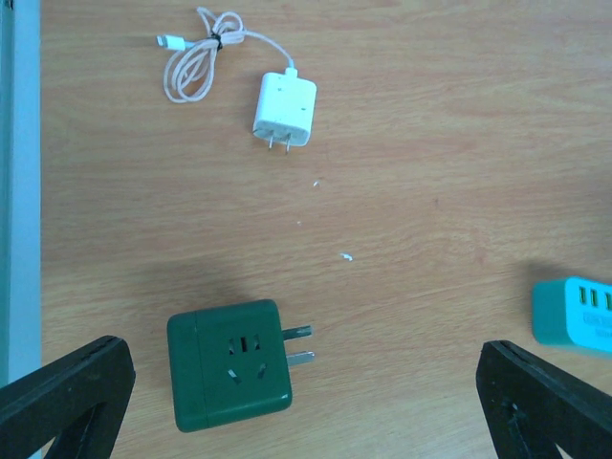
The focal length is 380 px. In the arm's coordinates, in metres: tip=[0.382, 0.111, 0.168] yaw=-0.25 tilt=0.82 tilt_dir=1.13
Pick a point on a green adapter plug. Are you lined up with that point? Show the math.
Green adapter plug: pixel (229, 363)
Spot straight below the gripper: (266, 360)
Offset right in the image ≈ -0.018 m
Offset up in the image ≈ -0.002 m
Image right, in the arm's axes = (cos(yaw), sin(yaw)) = (cos(-0.25), sin(-0.25)) = (0.969, -0.247)
Image up, in the arm's axes = (-sin(yaw), cos(yaw)) = (0.247, 0.969)
Move = offset right · image right + offset up · image up = -0.018 · (0.969, -0.247) + (-0.002) · (0.247, 0.969) = (-0.018, 0.003) m
Goal = tip + move = (0.382, 0.111) + (-0.018, 0.003) = (0.364, 0.114) m
Distance to move = √((-0.018)² + 0.003²) = 0.018 m
Lined up (within 0.02 m)? 0.018 < 0.02, so yes
